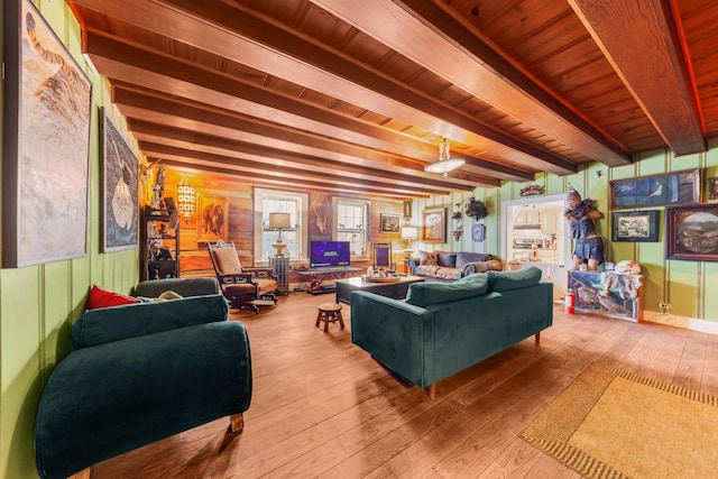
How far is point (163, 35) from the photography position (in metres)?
1.51

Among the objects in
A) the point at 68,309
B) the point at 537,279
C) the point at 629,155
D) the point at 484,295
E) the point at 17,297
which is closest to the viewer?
the point at 17,297

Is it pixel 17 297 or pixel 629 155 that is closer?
pixel 17 297

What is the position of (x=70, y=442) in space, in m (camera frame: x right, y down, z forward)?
(-1.19, 0.84, 1.08)

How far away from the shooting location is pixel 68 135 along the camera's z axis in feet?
4.12

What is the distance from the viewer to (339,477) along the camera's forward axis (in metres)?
1.30

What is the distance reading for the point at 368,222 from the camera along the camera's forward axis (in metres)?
6.93

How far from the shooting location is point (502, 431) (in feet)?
5.26

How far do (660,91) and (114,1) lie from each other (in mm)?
3506

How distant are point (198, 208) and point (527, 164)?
5478 mm

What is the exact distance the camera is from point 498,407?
1.82 metres

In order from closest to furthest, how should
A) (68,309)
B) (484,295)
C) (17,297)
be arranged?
(17,297) < (68,309) < (484,295)

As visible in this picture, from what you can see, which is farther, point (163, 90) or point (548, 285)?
point (548, 285)

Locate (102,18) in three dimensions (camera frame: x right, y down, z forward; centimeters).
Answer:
(-143, -123, 147)

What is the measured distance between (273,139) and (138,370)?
2.35 meters

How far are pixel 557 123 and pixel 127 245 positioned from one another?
4111 mm

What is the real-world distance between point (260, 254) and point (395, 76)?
446 centimetres

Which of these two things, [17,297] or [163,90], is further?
[163,90]

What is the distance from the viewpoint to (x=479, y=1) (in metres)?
1.36

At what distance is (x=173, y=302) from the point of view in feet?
5.07

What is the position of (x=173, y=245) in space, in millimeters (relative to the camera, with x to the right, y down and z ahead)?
(-3182, 96, 4504)

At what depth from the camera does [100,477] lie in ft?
4.29

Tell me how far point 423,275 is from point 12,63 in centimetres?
601
